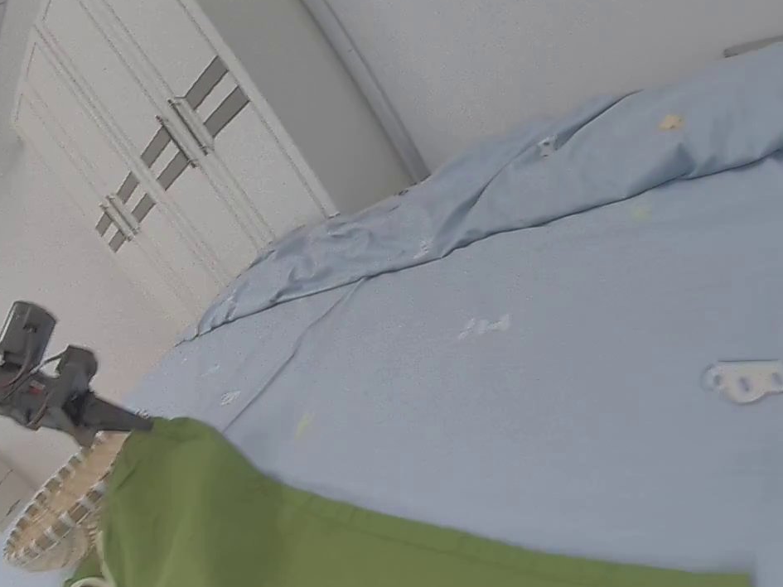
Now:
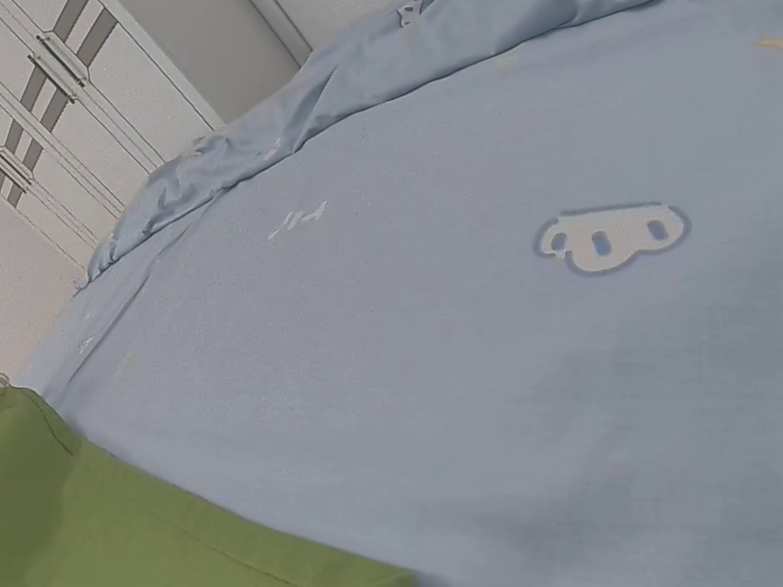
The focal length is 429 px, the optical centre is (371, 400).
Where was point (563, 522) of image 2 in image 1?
[744, 539]
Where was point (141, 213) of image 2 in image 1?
[267, 283]
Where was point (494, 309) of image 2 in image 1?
[683, 421]
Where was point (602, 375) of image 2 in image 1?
[754, 464]
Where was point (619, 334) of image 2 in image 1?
[761, 441]
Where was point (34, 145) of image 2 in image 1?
[146, 199]
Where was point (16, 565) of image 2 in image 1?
[248, 584]
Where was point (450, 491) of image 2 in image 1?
[677, 526]
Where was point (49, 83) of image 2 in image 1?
[172, 145]
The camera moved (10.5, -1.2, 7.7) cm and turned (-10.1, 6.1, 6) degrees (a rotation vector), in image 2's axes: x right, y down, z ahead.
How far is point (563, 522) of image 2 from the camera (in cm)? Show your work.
In image 1: (744, 539)
Lens distortion: too large to triangulate
Depth by eye ≈ 9.1 cm
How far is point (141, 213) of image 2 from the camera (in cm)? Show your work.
In image 1: (267, 283)
Lens distortion: too large to triangulate
Depth by eye ≈ 76.9 cm
